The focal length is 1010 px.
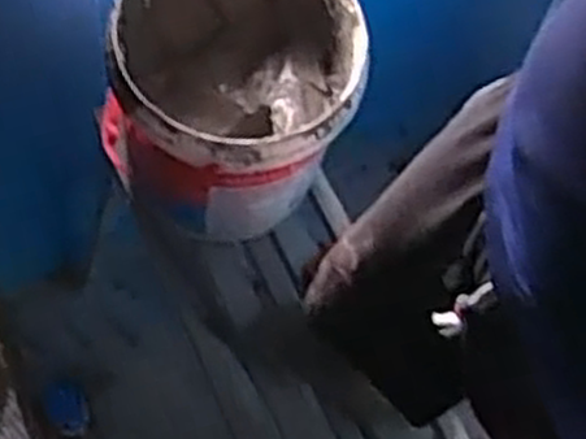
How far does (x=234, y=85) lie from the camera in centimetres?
133.3

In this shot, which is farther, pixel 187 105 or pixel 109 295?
pixel 109 295

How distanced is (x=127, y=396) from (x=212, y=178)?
1.020m

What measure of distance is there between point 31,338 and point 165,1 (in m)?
1.042

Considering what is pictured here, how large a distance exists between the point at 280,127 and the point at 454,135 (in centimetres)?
59.8

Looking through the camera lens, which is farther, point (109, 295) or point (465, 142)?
point (109, 295)

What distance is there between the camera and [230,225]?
1433 mm

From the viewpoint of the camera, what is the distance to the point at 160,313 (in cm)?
228.4

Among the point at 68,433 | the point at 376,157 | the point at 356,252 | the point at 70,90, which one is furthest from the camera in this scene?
the point at 376,157

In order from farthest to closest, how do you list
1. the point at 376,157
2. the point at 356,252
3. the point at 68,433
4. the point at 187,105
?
the point at 376,157 → the point at 68,433 → the point at 187,105 → the point at 356,252

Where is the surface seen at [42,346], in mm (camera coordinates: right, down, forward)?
(-541, 276, 2176)

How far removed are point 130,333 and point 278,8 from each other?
3.528ft

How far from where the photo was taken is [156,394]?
216.7 centimetres

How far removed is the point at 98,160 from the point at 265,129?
34.5 cm

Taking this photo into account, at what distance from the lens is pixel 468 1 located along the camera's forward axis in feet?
5.424

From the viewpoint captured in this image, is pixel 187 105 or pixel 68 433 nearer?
pixel 187 105

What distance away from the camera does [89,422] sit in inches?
82.28

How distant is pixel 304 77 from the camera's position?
132.8 centimetres

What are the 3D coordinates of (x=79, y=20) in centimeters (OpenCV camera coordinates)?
(-31.4, -29.4, 145.6)

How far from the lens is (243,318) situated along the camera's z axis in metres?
1.439

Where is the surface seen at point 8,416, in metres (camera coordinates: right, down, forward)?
(-0.360, 0.250, 1.278)

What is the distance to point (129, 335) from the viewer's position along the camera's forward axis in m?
2.240

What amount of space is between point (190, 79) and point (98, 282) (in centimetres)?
103.8
